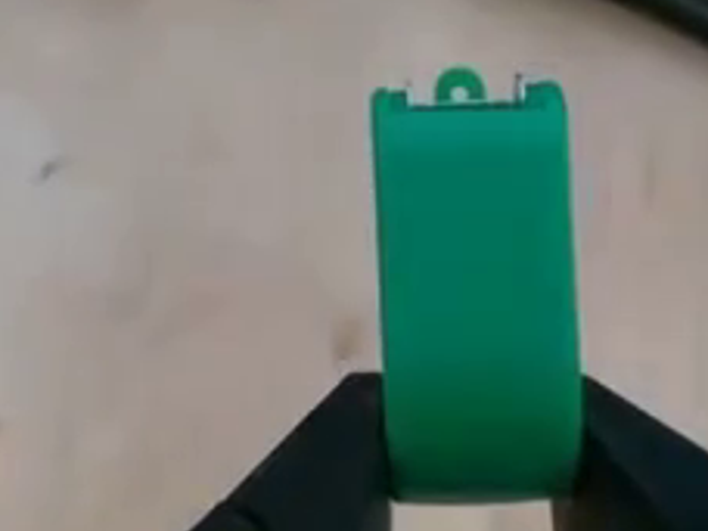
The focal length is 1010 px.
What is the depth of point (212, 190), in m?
0.401
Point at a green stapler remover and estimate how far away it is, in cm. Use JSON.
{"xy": [476, 299], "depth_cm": 8.9}
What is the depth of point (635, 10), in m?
0.533
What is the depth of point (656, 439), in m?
0.088
